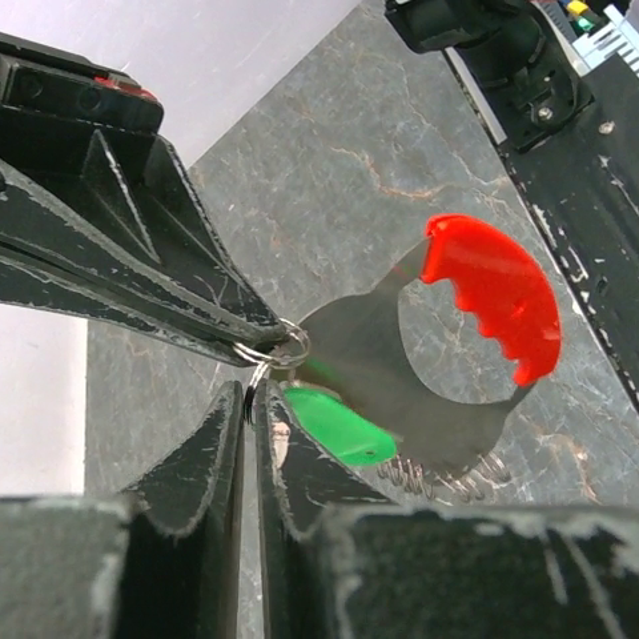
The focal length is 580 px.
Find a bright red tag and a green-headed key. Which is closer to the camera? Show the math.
Bright red tag: at (494, 296), depth ≈ 19.5 cm
Green-headed key: at (336, 424), depth ≈ 16.7 cm
Depths: 16.7 < 19.5
Closer: green-headed key
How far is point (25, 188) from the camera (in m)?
0.133
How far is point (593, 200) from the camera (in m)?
0.445
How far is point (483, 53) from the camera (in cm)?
49.9
